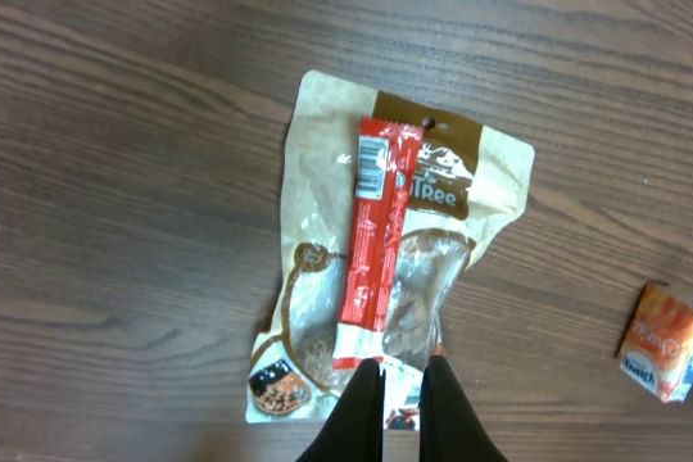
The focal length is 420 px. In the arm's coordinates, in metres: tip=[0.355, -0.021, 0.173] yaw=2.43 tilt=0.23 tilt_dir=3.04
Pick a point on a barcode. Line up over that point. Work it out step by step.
Barcode: at (371, 163)
Where the gripper would land: (342, 203)
Error right in the image ~ 0.015 m
Error up in the image ~ 0.025 m
Image right, in the arm's axes = (cos(yaw), sin(yaw)) = (cos(2.43), sin(2.43)) = (-0.757, 0.653)
Image up, in the arm's axes = (-sin(yaw), cos(yaw)) = (-0.653, -0.757)
Move = error right * image right + error up * image up = 0.015 * (-0.757, 0.653) + 0.025 * (-0.653, -0.757) = (-0.028, -0.009) m
New position = tip + move = (0.355, -0.021) + (-0.028, -0.009) = (0.327, -0.030) m
Distance to move = sqrt((-0.028)**2 + (-0.009)**2) = 0.029 m
Lined up to begin with (within 0.02 m)? 0.029 >= 0.02, so no
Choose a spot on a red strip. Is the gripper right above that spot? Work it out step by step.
Red strip: at (375, 238)
Where the gripper would land: (342, 203)
Error right in the image ~ 0.018 m
Error up in the image ~ -0.018 m
Image right, in the arm's axes = (cos(yaw), sin(yaw)) = (cos(2.43), sin(2.43)) = (-0.757, 0.653)
Image up, in the arm's axes = (-sin(yaw), cos(yaw)) = (-0.653, -0.757)
Move = error right * image right + error up * image up = 0.018 * (-0.757, 0.653) + (-0.018) * (-0.653, -0.757) = (-0.002, 0.025) m
New position = tip + move = (0.355, -0.021) + (-0.002, 0.025) = (0.353, 0.004) m
Distance to move = sqrt((-0.002)**2 + 0.025**2) = 0.025 m
Lined up (within 0.02 m)? 0.025 >= 0.02, so no
